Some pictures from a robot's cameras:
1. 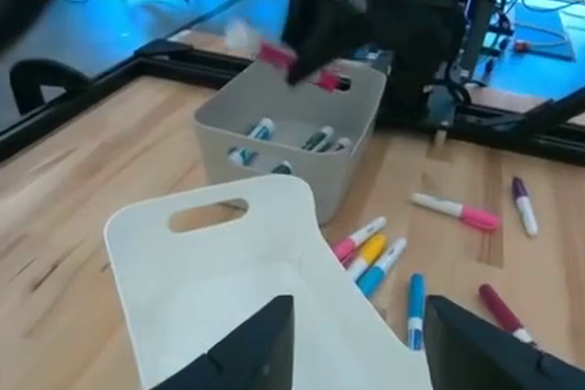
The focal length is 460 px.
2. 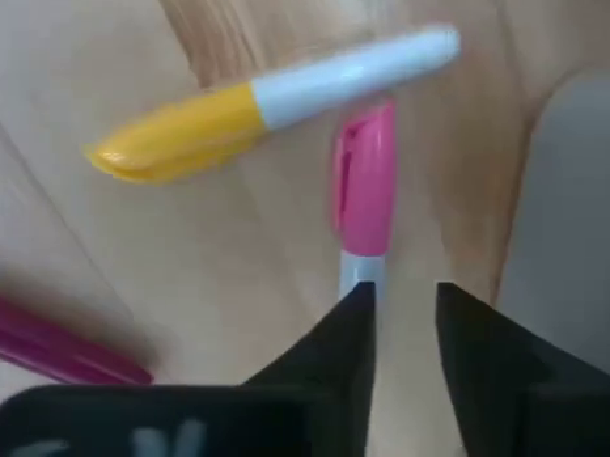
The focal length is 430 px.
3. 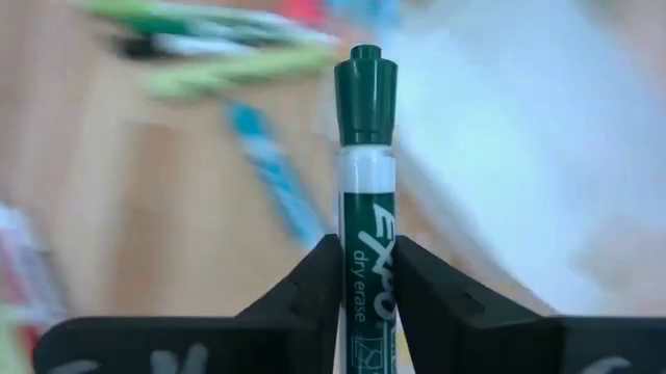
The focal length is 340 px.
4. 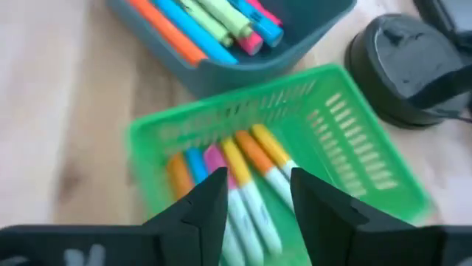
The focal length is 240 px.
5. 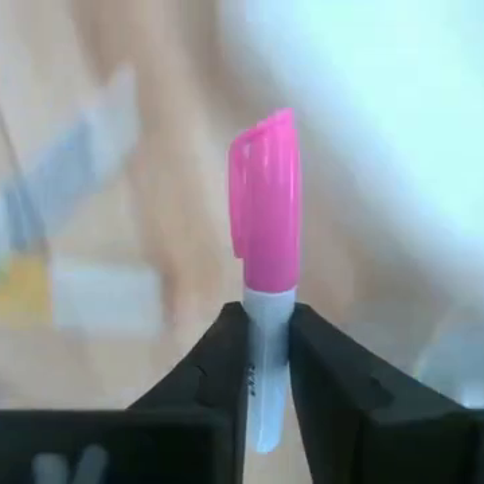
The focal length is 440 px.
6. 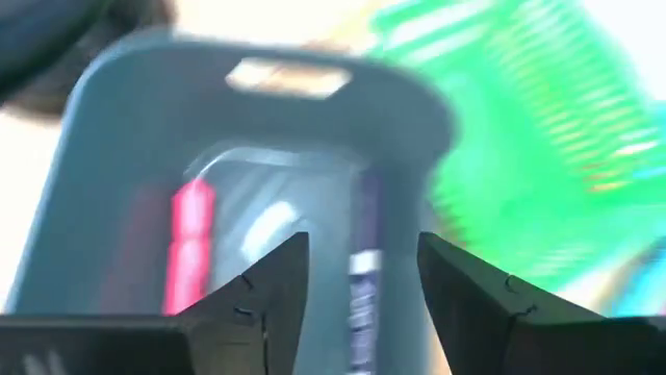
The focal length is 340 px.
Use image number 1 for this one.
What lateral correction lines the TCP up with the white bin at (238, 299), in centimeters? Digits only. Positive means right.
-7.3
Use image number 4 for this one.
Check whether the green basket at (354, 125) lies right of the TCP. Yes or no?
Yes
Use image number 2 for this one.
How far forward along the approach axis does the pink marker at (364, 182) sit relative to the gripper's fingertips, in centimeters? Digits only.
1.2
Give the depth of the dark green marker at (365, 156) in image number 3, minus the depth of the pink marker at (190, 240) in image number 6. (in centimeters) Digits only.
-8.8
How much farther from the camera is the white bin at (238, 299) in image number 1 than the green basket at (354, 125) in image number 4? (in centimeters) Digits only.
16.8
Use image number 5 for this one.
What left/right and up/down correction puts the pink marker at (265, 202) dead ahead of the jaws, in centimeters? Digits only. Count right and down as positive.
[-0.2, -3.2]
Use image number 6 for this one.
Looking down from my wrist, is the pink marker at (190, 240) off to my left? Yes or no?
Yes
